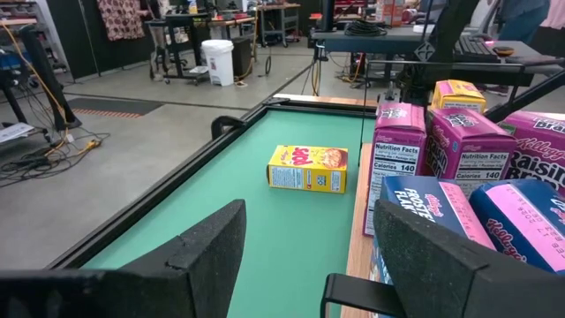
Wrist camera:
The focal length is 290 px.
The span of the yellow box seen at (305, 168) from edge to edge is 0.073 meters.
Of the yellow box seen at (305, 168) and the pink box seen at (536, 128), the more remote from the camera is the yellow box.
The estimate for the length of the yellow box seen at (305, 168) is 0.119 meters.
